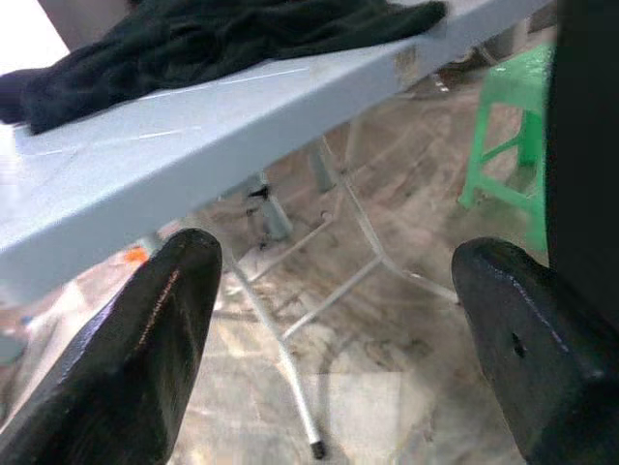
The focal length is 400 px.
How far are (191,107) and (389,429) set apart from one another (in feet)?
2.552

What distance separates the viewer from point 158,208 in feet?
0.936

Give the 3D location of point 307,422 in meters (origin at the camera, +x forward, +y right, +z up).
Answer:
(0.843, -0.008, -0.411)

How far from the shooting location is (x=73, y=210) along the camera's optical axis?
25.6cm

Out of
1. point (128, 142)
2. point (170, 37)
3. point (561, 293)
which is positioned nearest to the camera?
point (561, 293)

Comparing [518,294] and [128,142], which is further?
[128,142]

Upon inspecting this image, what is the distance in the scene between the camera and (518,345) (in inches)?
2.89

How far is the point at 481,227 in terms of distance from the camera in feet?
4.003

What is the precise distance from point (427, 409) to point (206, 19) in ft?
2.760

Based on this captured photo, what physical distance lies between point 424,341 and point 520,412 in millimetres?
959

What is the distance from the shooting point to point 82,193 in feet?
0.898

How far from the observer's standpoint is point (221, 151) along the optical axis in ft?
0.976

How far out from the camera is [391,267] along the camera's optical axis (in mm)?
1030

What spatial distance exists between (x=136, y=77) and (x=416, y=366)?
82.8 centimetres

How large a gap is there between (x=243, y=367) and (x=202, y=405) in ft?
0.441

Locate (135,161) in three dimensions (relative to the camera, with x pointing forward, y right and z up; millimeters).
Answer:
(294, -132, 54)

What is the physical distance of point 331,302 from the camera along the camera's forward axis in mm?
1076

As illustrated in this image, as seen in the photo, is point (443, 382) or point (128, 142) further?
point (443, 382)

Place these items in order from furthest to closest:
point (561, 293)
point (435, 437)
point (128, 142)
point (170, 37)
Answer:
1. point (435, 437)
2. point (170, 37)
3. point (128, 142)
4. point (561, 293)

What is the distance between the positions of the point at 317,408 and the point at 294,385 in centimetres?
8.6

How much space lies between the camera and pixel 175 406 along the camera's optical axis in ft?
0.233

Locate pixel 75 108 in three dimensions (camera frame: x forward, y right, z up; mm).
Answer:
(444, -269, 143)

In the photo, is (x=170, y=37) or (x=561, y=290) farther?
(x=170, y=37)
